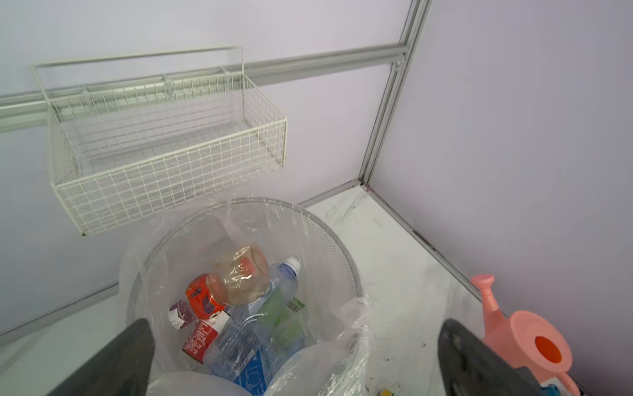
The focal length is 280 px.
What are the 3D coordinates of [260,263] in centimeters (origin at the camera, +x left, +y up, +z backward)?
(9.5, -10.1, -47.7)

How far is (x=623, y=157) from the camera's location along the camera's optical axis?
487 mm

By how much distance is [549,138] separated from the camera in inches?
21.70

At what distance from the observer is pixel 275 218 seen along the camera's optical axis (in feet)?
1.412

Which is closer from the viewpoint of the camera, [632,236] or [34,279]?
[34,279]

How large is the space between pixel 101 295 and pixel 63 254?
0.415 ft

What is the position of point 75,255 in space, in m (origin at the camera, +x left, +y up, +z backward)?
(0.439, -0.097, -0.496)

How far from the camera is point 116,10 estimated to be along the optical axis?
0.319m

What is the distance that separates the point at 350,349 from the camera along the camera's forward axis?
29.8 centimetres

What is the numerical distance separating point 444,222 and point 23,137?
2.854 feet

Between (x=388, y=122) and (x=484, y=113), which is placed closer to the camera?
(x=484, y=113)

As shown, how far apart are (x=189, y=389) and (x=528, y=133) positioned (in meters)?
0.673

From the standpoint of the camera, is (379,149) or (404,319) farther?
(379,149)

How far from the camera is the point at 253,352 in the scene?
413 mm

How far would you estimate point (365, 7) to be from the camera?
1.806 feet

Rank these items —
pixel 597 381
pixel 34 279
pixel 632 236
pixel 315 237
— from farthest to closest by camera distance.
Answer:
pixel 597 381, pixel 632 236, pixel 34 279, pixel 315 237

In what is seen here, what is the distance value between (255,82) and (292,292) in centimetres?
34.6

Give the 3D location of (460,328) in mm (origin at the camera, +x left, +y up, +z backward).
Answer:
(-44, -37, -93)

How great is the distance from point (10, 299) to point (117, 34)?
18.84 inches

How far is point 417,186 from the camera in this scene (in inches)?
32.52

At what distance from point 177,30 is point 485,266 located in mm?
813

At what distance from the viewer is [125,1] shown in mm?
320

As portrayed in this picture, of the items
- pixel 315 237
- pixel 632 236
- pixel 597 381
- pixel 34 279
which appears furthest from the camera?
pixel 597 381
